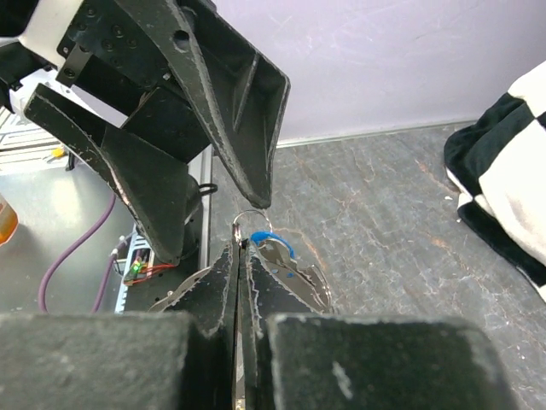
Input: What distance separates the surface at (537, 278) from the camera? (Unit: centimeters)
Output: 48.1 centimeters.
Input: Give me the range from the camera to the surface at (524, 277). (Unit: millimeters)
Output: It's roughly 495 millimeters from the lens.
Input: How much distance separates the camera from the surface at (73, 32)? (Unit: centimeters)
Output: It's 17.4 centimeters away.
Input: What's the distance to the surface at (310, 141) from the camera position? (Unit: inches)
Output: The surface at (310, 141) sits about 28.7 inches away.
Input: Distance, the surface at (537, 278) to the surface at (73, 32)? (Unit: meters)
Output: Roughly 0.552 meters.
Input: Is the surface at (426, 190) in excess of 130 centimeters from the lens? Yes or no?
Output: No
